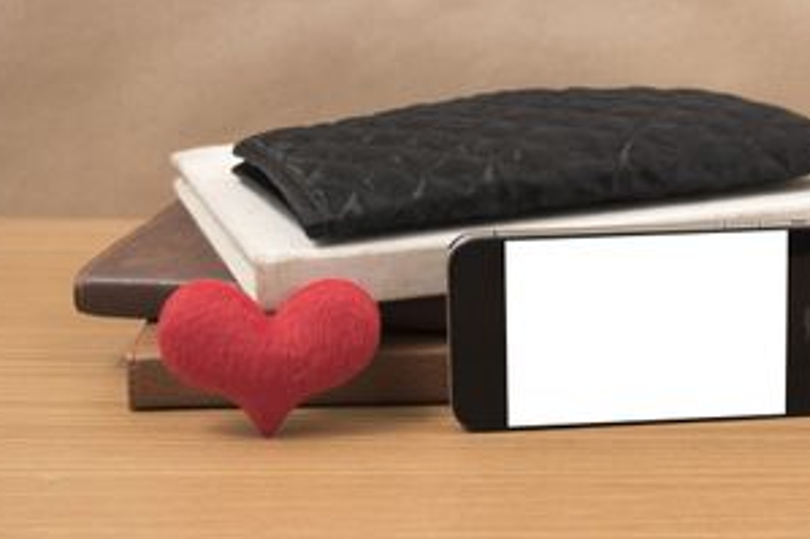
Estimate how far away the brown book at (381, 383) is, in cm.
93.2
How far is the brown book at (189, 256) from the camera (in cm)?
94.3
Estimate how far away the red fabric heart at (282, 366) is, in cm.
89.8
